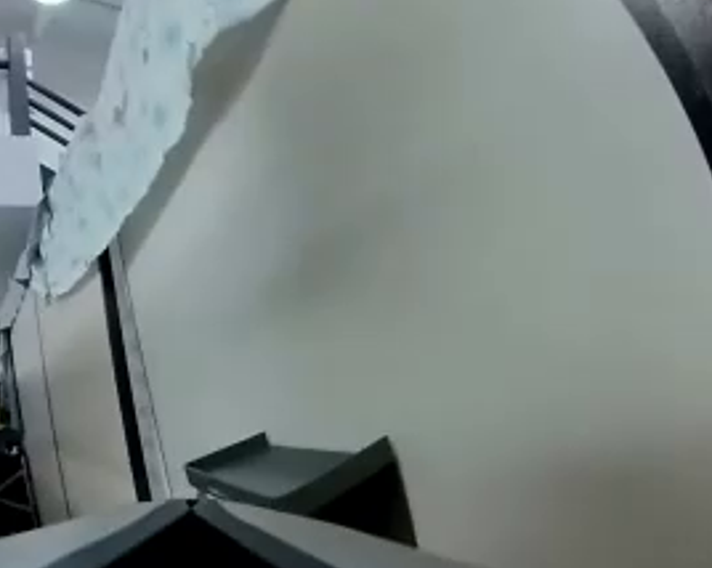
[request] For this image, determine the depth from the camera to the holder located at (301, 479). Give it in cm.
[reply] ~26.3 cm
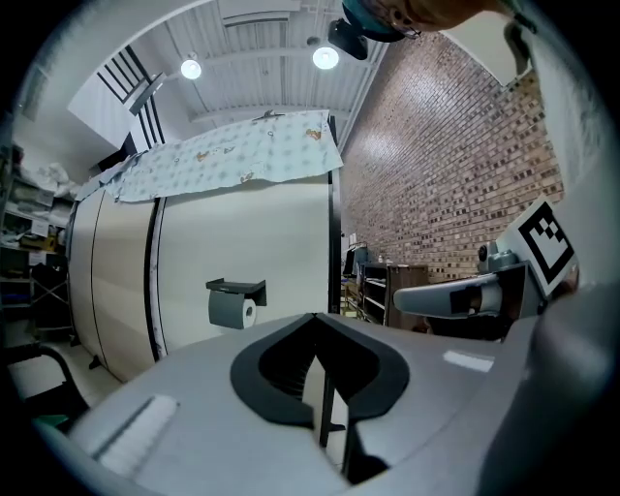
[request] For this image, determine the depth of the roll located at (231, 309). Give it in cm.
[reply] ~38.1 cm
